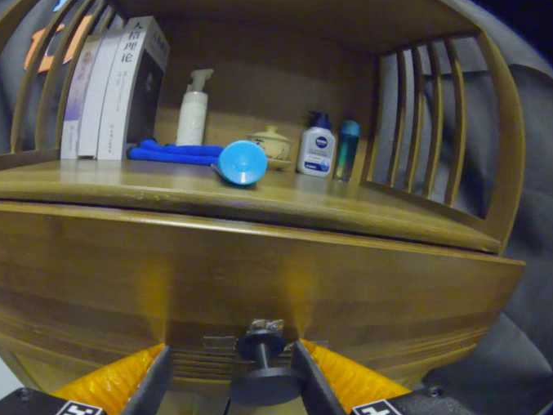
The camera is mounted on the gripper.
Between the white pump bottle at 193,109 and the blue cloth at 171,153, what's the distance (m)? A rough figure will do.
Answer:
0.13 m
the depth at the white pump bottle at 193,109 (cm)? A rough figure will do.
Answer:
40 cm
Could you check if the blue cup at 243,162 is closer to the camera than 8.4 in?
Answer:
yes
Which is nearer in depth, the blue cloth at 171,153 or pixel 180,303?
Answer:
pixel 180,303
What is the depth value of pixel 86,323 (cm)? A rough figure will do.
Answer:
11 cm
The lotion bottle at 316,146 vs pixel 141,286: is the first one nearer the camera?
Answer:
no
